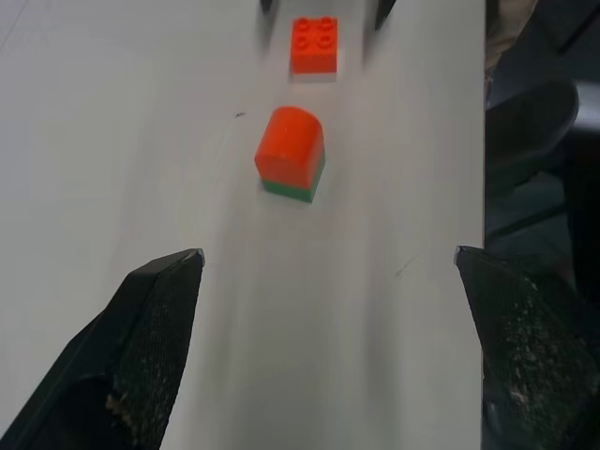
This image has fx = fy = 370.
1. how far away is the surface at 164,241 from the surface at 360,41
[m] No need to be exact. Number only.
0.21
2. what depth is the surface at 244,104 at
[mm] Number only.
280
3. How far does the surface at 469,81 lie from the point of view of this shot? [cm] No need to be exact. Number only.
27
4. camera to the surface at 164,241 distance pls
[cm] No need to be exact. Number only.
25
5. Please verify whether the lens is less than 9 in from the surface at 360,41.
no
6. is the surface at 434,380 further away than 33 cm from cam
no
